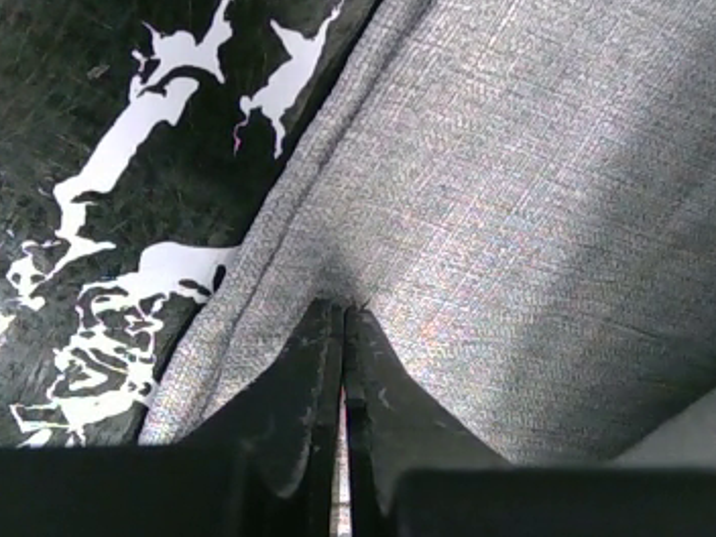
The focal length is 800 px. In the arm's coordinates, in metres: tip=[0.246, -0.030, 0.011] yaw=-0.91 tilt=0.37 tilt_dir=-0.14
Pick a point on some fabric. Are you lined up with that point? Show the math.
Fabric: pixel (674, 82)
Going straight down, the gripper lands at: (348, 325)
Gap right in the picture ≈ 0.060 m
Gap up in the picture ≈ 0.042 m
Picture right, in the arm's axes = (cos(yaw), sin(yaw)) = (cos(-0.91), sin(-0.91)) = (0.614, -0.790)
Picture up, in the arm's axes = (-sin(yaw), cos(yaw)) = (0.790, 0.614)
Move = gap right × picture right + gap up × picture up = 0.060 × (0.614, -0.790) + 0.042 × (0.790, 0.614) = (0.070, -0.022) m
Goal = tip + move = (0.246, -0.030) + (0.070, -0.022) = (0.316, -0.052) m
Distance to move = √(0.070² + (-0.022)²) = 0.073 m
Lined up (within 0.02 m)? 0.073 ≥ 0.02, so no
